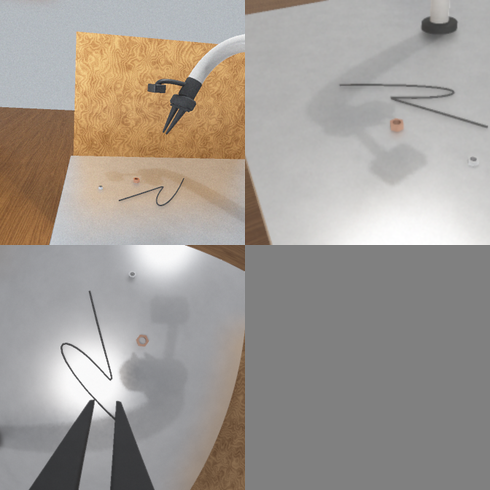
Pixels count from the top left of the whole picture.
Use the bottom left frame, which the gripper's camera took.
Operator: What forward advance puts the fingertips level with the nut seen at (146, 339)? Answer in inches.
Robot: 6.9 in
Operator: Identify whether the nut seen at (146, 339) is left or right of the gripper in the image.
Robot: right
